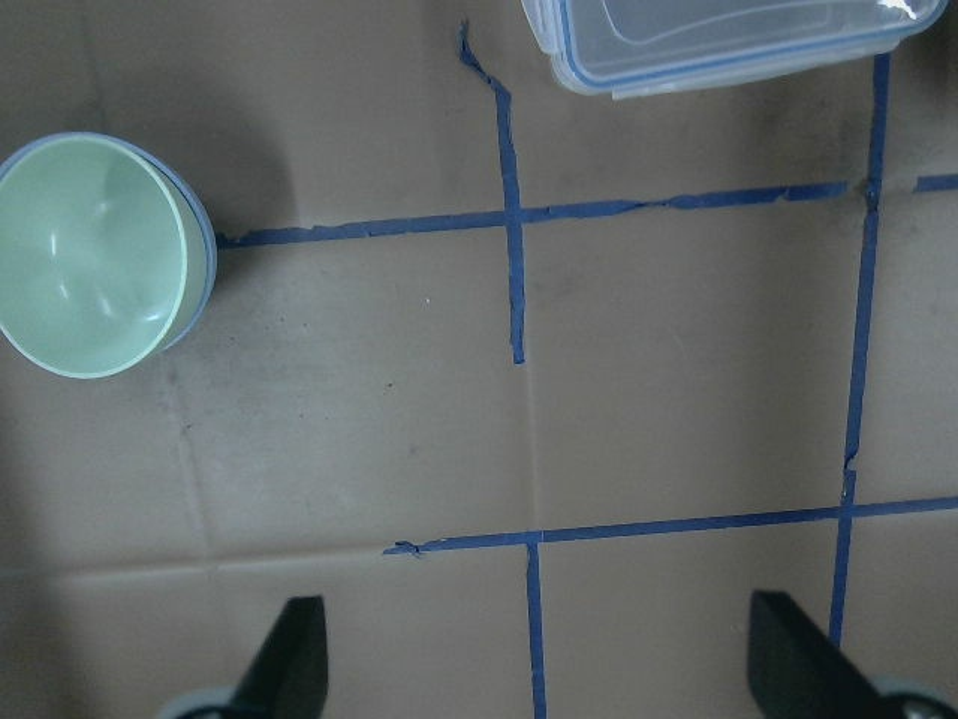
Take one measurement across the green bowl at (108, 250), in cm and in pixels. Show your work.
Physical size ≈ 13.9 cm
Opposite edges: (107, 137), (107, 375)
Size in pixels = 375 - 137 = 238 px
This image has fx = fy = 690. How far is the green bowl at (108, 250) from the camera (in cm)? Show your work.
Distance = focal length · physical size / size in pixels = 690 · 13.9 / 238 = 40.3 cm
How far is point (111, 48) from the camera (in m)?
0.426
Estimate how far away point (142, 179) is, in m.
0.426
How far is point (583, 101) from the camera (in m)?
0.437
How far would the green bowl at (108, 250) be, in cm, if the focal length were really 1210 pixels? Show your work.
Distance = focal length · physical size / size in pixels = 1210 · 13.9 / 238 = 70.7 cm
